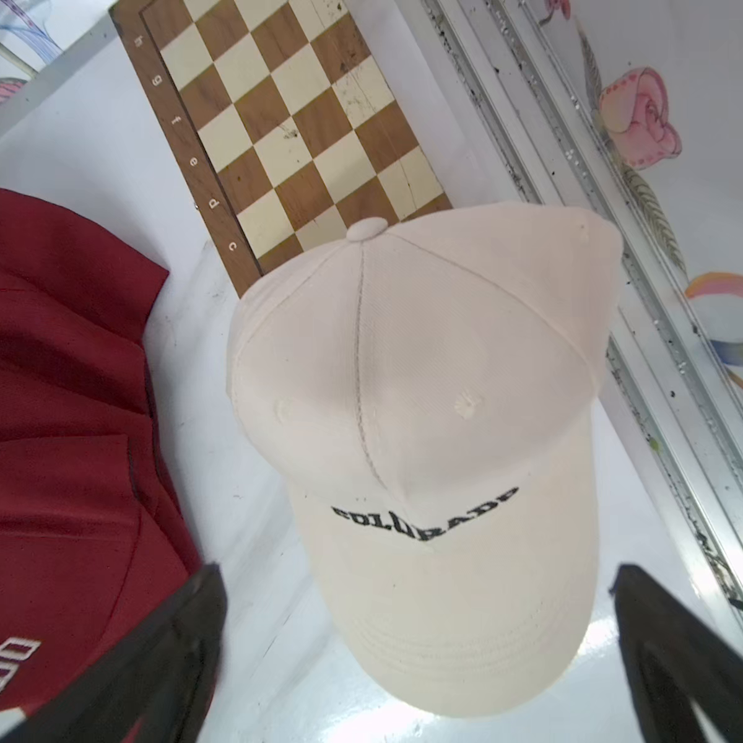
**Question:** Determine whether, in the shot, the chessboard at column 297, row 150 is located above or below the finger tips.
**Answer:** above

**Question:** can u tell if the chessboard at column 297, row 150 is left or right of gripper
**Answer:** left

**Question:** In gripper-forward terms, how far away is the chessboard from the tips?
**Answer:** 17.5 cm

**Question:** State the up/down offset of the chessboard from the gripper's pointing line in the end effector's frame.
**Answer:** 8.0 cm up

